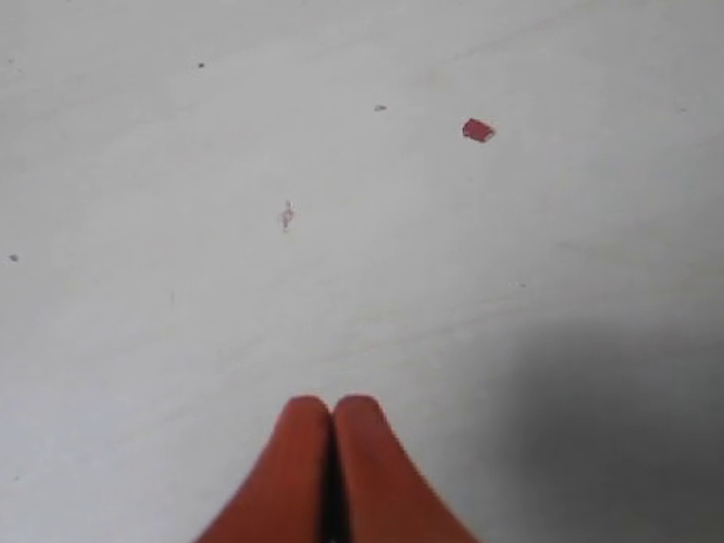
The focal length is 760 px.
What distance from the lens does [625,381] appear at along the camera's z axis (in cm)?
18.5

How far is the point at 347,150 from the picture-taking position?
20.1cm

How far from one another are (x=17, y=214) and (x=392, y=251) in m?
0.100

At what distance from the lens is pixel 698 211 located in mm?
195

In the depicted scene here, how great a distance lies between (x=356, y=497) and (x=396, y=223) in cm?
11.6

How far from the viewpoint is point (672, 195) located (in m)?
0.196

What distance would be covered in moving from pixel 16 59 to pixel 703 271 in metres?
0.190

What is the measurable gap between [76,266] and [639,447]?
0.474ft

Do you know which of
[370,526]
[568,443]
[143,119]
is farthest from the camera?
[143,119]

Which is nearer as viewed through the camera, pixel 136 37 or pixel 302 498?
pixel 302 498

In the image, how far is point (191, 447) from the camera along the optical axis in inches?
7.21

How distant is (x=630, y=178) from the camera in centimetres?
19.7

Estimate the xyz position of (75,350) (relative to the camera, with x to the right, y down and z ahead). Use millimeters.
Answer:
(-72, 20, 189)

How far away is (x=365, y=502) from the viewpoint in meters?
0.086

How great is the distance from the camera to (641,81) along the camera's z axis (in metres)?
0.204

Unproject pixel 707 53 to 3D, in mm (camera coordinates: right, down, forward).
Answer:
(90, -57, 205)

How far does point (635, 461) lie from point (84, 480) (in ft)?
0.424

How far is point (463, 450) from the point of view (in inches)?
7.16

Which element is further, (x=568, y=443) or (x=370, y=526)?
(x=568, y=443)

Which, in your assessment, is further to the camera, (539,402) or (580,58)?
(580,58)

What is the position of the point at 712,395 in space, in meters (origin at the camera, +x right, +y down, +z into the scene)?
(0.081, 0.029, 0.184)

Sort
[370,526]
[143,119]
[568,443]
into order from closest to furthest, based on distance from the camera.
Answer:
[370,526] < [568,443] < [143,119]
